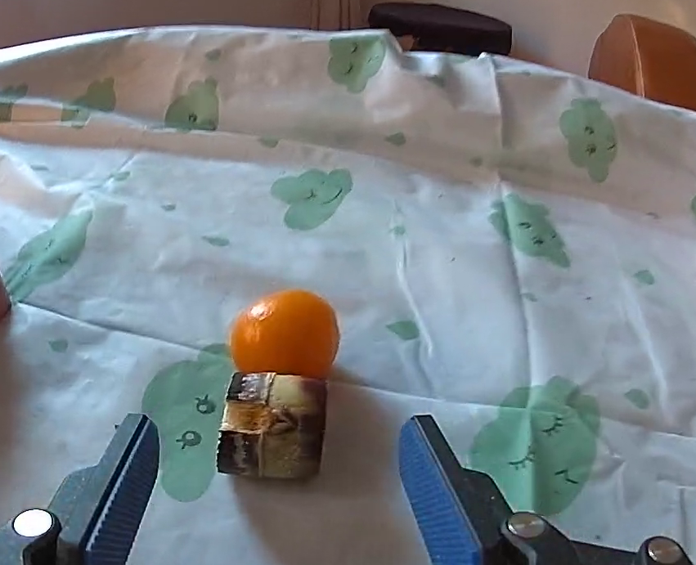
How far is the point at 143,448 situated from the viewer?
99mm

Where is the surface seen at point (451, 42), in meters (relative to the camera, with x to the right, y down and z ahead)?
(0.422, -0.910, 1.745)

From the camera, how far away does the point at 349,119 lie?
32.7 cm

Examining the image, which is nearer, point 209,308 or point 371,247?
point 209,308

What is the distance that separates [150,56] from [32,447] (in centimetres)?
32.5

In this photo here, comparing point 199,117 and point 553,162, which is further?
point 199,117

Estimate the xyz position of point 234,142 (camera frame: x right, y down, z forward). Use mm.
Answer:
(-73, -93, 318)

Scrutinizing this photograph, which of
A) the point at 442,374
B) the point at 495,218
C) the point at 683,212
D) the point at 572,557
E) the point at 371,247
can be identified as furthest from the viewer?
the point at 683,212

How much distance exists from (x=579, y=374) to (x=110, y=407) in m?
0.180

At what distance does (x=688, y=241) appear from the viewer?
287 millimetres

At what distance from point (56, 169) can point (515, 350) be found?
0.293 metres

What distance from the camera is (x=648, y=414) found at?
0.574 feet

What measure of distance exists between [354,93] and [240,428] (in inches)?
10.47

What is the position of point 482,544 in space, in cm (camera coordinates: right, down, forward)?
(2.3, 4.2, 7.2)

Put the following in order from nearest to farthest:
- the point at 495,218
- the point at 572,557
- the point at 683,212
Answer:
the point at 572,557
the point at 495,218
the point at 683,212

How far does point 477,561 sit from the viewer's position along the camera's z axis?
7.0 centimetres

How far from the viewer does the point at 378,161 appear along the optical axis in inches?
12.47

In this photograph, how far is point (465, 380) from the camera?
7.23 inches

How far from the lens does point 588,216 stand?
29.1 centimetres

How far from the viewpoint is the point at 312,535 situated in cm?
13.4

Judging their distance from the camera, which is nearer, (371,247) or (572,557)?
(572,557)

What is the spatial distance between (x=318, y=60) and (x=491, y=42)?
167.4 centimetres

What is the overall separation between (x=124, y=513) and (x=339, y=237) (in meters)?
0.184
